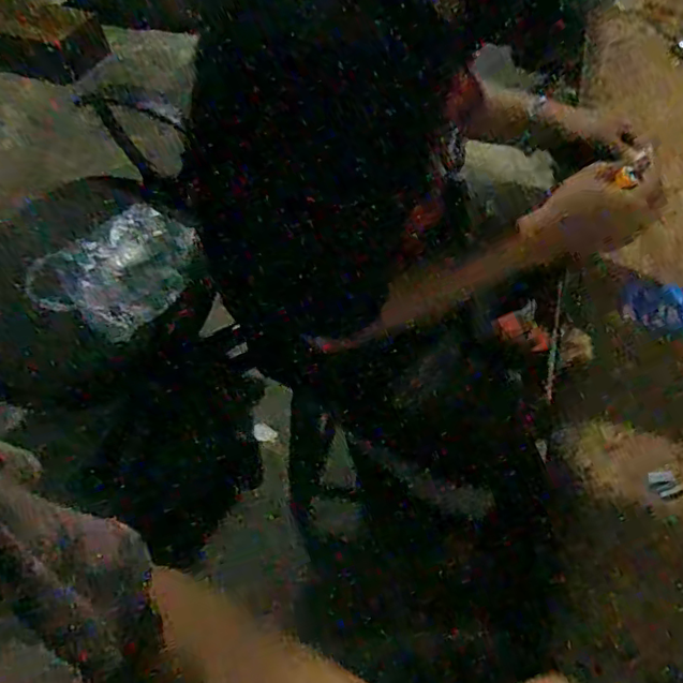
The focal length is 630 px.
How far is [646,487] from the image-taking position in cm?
56.4

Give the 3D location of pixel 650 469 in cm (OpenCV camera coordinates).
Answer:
(29.1, 12.0, 57.3)

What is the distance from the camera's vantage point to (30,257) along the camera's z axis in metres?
0.371

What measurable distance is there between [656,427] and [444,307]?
0.248 meters

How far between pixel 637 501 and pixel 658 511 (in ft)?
0.067

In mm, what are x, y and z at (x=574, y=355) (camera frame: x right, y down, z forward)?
(231, 14, 607)

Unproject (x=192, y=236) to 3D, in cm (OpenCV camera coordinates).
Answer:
(-9.4, -6.7, 40.9)

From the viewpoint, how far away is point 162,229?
401 mm

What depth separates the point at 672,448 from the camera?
581mm

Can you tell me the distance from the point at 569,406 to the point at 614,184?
0.689 feet

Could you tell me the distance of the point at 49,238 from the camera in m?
0.371

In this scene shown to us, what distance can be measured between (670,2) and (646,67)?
0.478 ft

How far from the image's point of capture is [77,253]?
38.4 centimetres

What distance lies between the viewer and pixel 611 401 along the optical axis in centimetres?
60.0

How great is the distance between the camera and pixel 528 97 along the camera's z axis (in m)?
0.656

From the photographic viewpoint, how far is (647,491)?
561 mm
